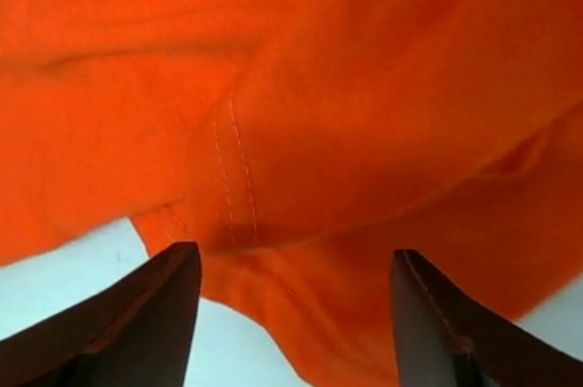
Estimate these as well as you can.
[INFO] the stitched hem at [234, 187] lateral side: left
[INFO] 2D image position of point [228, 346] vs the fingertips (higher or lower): lower
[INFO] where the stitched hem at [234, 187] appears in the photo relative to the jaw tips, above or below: above
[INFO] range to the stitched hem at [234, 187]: 18.8 cm
